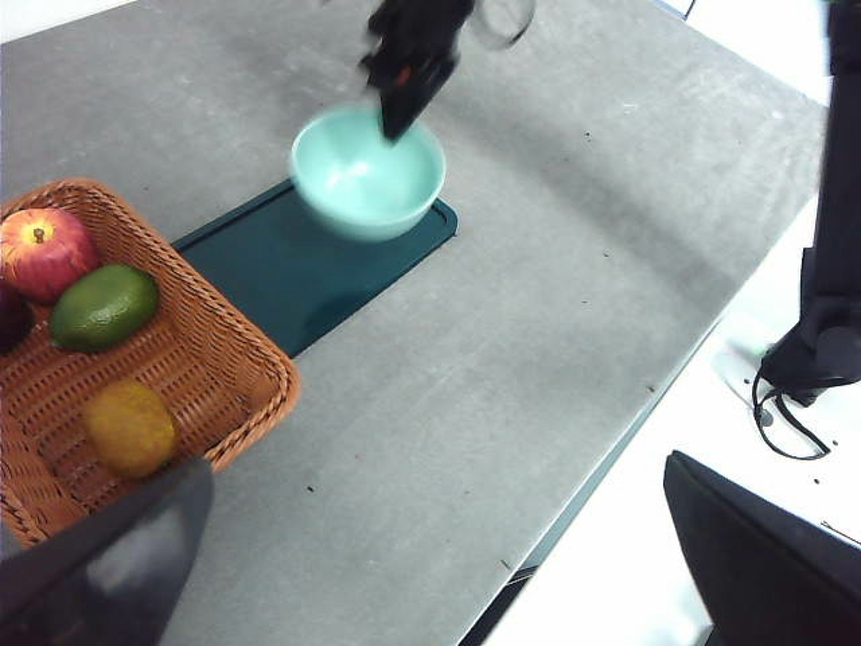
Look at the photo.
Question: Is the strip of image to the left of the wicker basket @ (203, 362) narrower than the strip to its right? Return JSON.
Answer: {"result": "yes"}

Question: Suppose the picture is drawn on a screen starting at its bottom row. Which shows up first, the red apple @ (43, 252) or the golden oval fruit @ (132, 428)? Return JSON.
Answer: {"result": "the golden oval fruit"}

